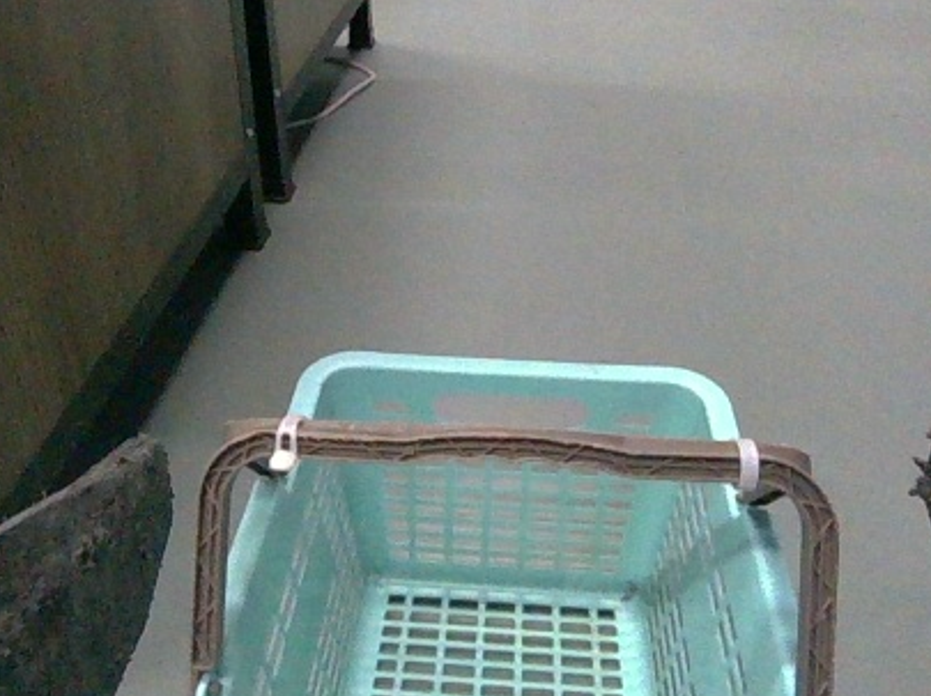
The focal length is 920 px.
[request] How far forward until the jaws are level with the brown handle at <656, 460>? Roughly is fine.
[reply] Around 0.22 m.
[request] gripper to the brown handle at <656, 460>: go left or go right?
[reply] Right.
